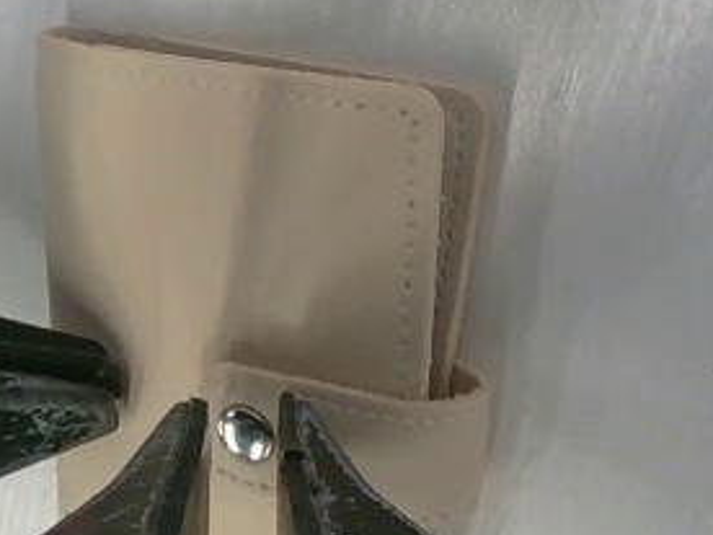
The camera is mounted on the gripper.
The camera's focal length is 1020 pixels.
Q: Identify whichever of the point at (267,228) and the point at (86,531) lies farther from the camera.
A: Probably the point at (267,228).
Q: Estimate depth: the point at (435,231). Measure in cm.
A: Looks like 14.0 cm.
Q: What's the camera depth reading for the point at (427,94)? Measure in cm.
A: I'd estimate 13.5 cm.
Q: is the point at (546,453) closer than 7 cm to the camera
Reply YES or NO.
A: NO
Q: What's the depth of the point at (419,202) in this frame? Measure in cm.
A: Roughly 14.0 cm from the viewpoint.
